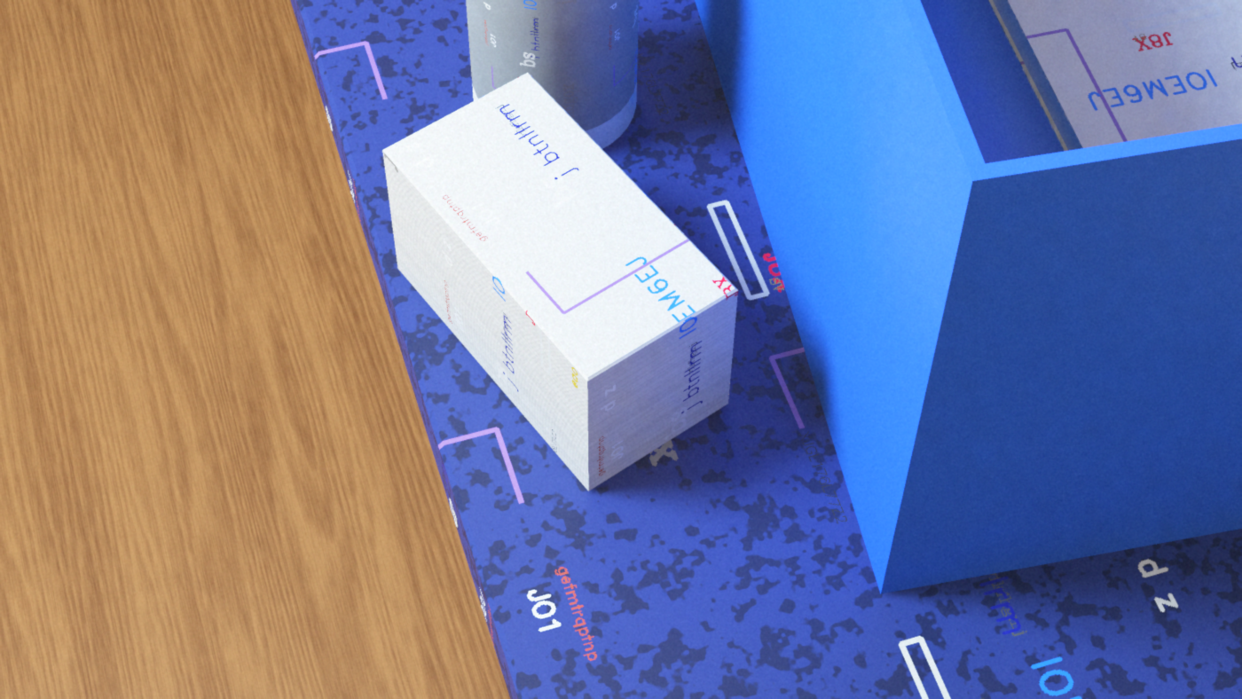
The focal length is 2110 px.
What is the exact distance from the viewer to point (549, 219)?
727 millimetres

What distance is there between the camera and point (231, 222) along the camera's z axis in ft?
6.571

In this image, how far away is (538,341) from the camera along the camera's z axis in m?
0.709

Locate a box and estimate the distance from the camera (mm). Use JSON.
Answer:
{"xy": [562, 278], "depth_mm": 712}

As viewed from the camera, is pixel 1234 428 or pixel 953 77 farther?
pixel 953 77

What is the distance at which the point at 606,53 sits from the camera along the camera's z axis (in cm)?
79.4

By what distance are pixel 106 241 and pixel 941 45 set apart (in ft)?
4.198

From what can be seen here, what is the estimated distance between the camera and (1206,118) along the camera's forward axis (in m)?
0.823

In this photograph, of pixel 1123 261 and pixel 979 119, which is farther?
pixel 979 119

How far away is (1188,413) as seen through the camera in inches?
26.18

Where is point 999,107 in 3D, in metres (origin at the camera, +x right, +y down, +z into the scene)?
(0.152, -0.097, 0.847)

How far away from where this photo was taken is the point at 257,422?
1872mm

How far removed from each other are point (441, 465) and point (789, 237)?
5.98 inches

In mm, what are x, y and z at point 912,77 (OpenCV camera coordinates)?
(80, -75, 582)

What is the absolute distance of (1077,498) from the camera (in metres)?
0.696

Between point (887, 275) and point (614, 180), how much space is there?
0.427 feet

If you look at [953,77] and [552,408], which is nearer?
[552,408]

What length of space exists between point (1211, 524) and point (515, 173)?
0.270 meters
